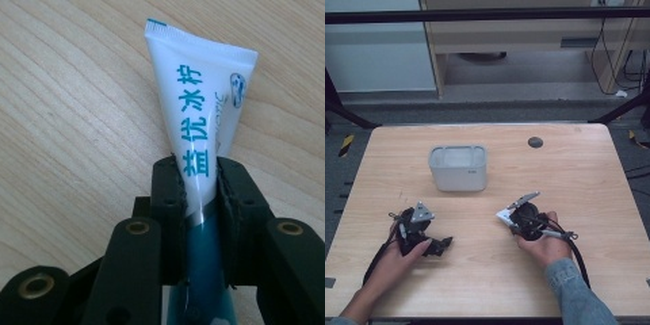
Question: Which lies at a shorter distance from the camera: the spot at pixel (x=266, y=195) or the white tube seen at (x=202, y=102)?
Answer: white tube seen at (x=202, y=102)

Question: Estimate depth: the spot at pixel (x=260, y=155). (Unit: centimeters) Round it. Number only.
Answer: 12

Question: Please tell me the depth of the spot at pixel (x=155, y=126) as seen from the camera. (Unit: centimeters) Round it. Number only.
Answer: 13

Question: Which is the closer of the two, the spot at pixel (x=69, y=23) or the spot at pixel (x=259, y=278)?
Answer: spot at pixel (x=259, y=278)

Question: What distance separates the spot at pixel (x=73, y=266) from the camera? (Unit: centimeters) Round it. Number only.
Answer: 11

Question: is the spot at pixel (x=104, y=129) closer than 7.1 cm to the camera
Answer: no

